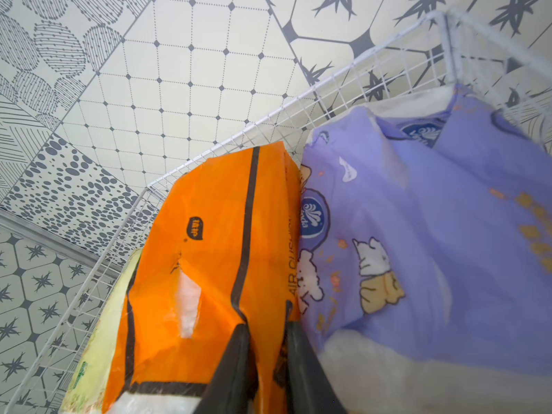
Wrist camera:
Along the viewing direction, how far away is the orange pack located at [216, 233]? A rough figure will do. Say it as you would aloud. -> Eleven centimetres.
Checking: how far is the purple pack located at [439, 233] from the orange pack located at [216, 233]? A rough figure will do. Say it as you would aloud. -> Nine centimetres.
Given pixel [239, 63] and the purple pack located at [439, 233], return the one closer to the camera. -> The purple pack located at [439, 233].
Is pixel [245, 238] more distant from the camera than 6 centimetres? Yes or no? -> Yes.
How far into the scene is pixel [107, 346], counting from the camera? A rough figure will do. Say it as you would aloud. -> Sixteen centimetres.
